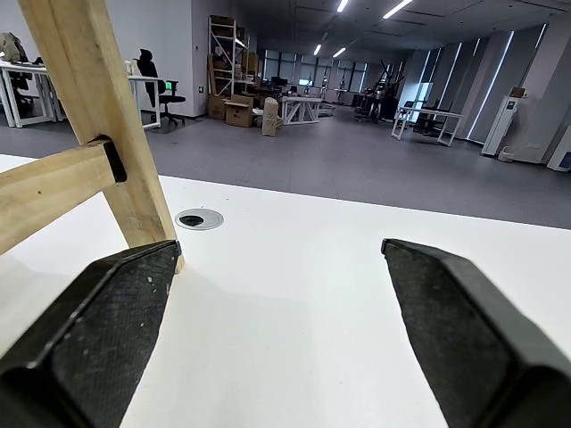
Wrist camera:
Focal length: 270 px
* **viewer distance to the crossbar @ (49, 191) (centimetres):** 12.7
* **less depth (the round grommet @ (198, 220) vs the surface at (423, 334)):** surface at (423, 334)
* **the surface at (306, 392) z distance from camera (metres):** 0.167
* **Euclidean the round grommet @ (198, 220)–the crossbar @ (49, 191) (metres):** 0.209
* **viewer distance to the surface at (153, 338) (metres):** 0.081
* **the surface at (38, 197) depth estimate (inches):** 4.8
